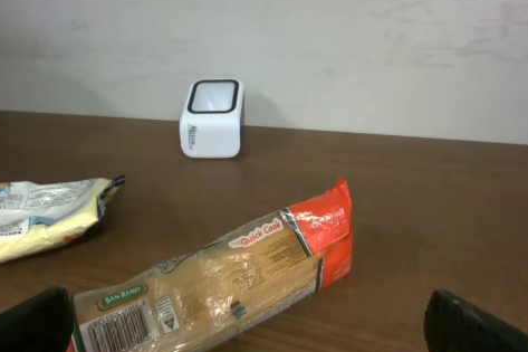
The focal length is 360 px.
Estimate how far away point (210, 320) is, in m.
0.251
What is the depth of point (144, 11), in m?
0.619
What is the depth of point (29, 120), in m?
0.746
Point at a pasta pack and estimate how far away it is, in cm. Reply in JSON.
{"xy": [228, 287], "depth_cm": 26.4}
